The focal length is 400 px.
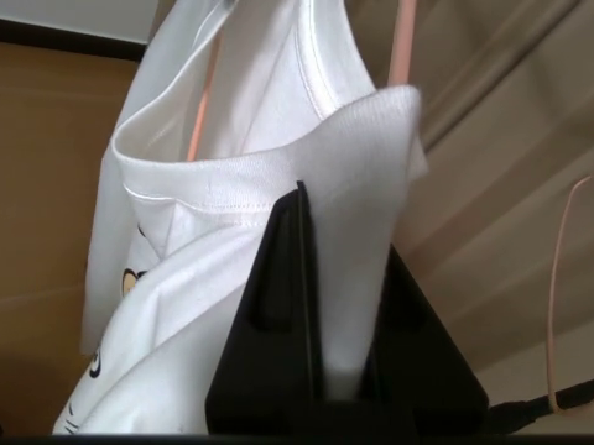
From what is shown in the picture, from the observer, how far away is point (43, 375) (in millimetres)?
927

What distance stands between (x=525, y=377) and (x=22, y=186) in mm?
1373

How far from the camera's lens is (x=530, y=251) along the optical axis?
73.1cm

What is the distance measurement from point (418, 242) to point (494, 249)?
0.164 m

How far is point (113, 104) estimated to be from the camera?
5.118 ft

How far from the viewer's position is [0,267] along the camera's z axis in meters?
1.004

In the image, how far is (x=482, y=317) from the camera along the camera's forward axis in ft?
2.665

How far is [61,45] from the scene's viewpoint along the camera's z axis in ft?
4.923

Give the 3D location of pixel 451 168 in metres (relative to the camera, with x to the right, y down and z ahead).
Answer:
(0.313, -0.110, 0.822)

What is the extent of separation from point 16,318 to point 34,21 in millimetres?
1071

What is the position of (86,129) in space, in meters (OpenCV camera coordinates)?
(-0.763, -0.338, 1.421)

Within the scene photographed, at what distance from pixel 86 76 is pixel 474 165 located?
1.492 metres

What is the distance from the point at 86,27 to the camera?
4.969 ft

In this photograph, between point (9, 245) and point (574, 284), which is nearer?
point (574, 284)

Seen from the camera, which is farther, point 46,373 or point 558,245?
point 46,373

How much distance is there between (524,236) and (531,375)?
0.262 m

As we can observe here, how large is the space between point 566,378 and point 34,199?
1.376m

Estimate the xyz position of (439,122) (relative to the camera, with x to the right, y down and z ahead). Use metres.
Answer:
(0.296, -0.207, 0.835)

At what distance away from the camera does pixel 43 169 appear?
1233mm

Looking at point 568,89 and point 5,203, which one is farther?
point 5,203

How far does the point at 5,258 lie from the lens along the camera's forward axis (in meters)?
1.023
